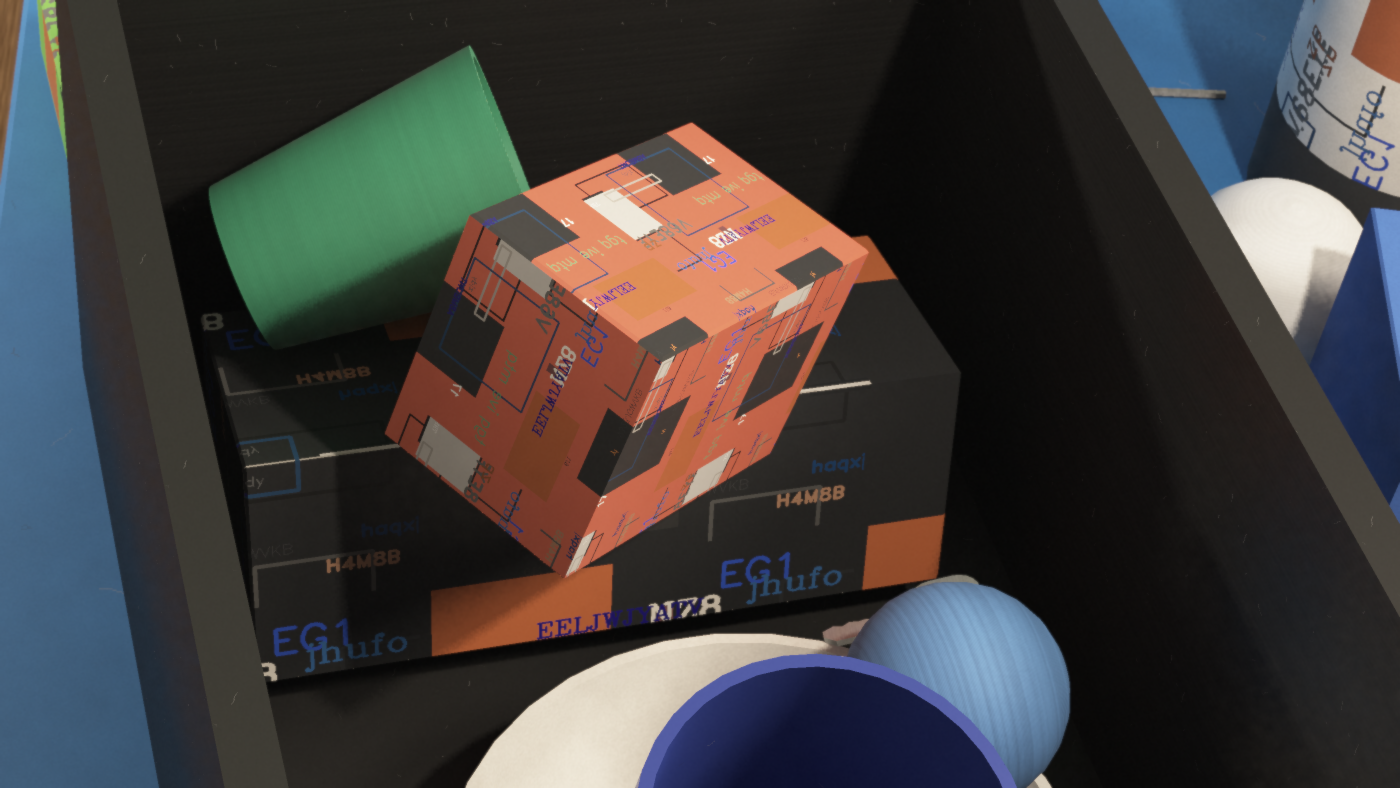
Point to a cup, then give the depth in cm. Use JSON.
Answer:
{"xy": [367, 206], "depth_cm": 69.9}

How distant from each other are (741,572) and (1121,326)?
0.127 metres

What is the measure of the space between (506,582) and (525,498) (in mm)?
80

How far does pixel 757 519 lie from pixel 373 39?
0.166 meters

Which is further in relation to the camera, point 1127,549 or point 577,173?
point 1127,549

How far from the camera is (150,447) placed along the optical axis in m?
0.599

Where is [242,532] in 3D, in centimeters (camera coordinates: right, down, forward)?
(-11.8, 3.6, 71.2)

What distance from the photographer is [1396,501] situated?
28.99 inches

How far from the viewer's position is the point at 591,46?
772 millimetres

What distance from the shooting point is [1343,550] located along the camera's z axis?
0.609 metres

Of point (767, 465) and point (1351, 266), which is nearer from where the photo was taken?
point (767, 465)

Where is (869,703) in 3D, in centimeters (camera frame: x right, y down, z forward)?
(3.6, 6.6, 58.8)

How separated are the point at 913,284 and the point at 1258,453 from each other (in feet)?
0.732

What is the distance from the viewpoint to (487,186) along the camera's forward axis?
69.6 centimetres

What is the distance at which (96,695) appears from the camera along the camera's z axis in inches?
29.32

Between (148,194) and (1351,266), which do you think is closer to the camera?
(148,194)

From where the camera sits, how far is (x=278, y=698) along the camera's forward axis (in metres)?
0.747

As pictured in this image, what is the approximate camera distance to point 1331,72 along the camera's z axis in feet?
2.865
